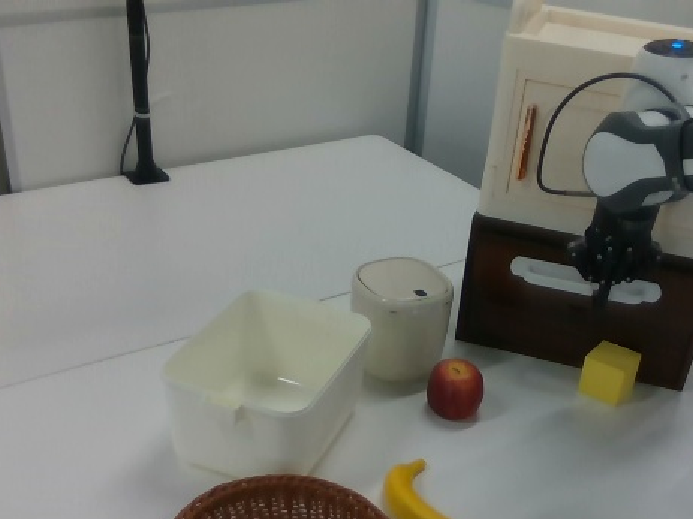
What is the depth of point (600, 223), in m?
1.12
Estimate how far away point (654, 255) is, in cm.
116.3
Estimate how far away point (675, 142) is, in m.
0.84
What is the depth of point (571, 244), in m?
1.16
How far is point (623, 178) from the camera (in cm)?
90.9
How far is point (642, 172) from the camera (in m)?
0.89
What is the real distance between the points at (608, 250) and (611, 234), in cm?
3.6
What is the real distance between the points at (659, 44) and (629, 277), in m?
0.31
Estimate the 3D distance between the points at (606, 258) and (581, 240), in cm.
4.0
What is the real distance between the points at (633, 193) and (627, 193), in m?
0.007
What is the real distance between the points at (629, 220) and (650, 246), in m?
0.08
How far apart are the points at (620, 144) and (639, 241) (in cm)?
26.6
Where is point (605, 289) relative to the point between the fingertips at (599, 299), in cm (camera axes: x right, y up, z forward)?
0.2, 1.2, -2.6
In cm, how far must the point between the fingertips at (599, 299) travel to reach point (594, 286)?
3.3
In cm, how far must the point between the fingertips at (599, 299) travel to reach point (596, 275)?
4.9
